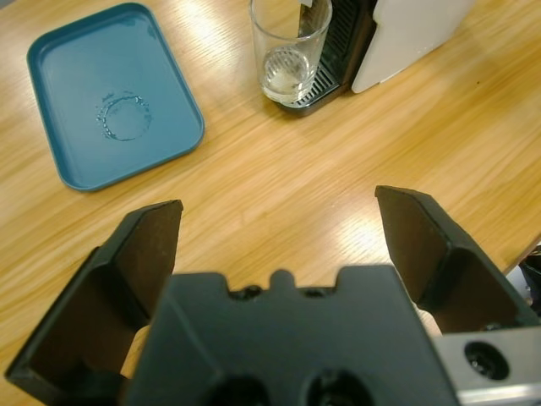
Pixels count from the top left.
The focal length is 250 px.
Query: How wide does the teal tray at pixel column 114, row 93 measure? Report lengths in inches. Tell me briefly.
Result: The width of the teal tray at pixel column 114, row 93 is 6.7 inches.
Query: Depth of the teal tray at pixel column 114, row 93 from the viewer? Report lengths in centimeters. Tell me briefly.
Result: The depth of the teal tray at pixel column 114, row 93 is 30.7 centimeters.
